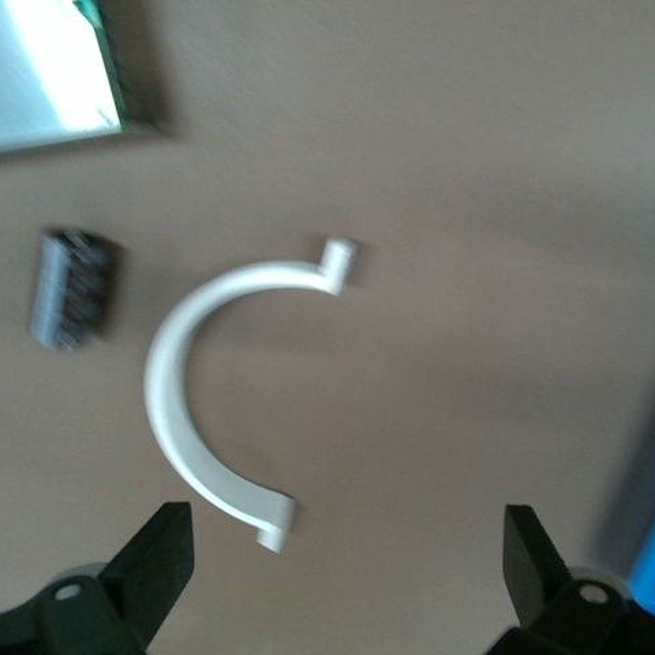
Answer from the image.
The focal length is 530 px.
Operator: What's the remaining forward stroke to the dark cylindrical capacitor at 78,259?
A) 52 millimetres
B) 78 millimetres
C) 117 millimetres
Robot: C
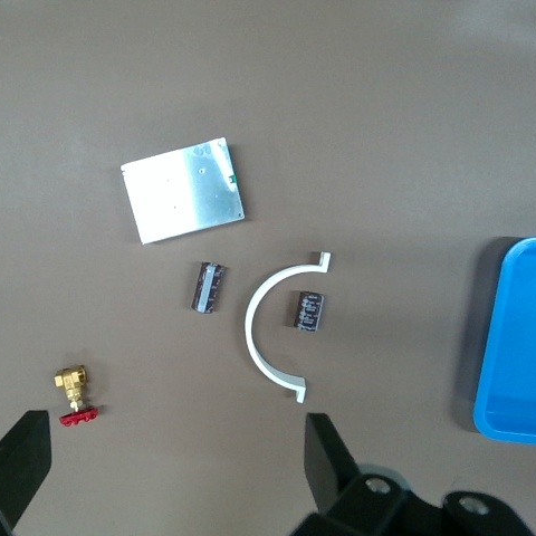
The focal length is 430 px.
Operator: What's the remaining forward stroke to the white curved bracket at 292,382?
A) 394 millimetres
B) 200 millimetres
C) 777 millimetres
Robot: A
